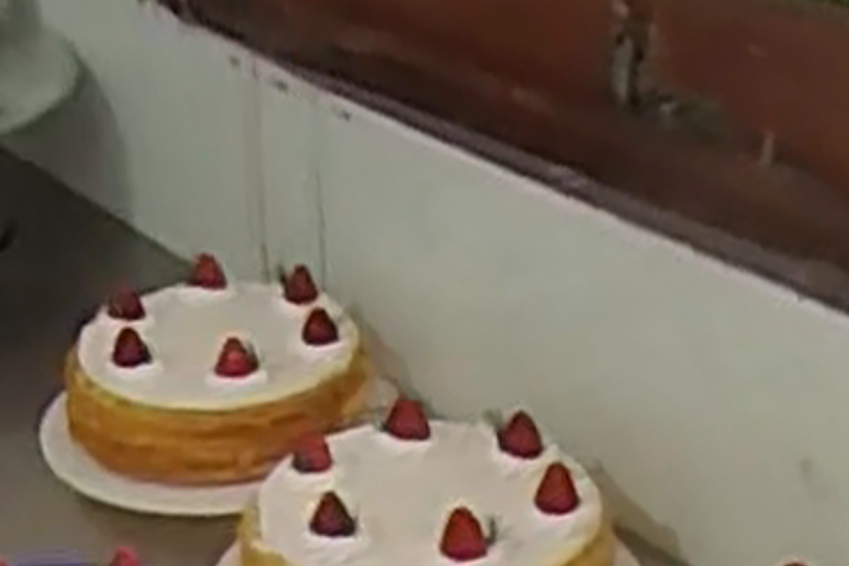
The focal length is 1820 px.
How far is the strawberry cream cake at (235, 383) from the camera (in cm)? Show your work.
Edges: (64, 369), (370, 369)
Real size ≈ 18.0 cm
Apparent size = 370 - 64 = 306 px
Depth = focal length · real size / apparent size = 1820 · 18.0 / 306 = 107.1 cm
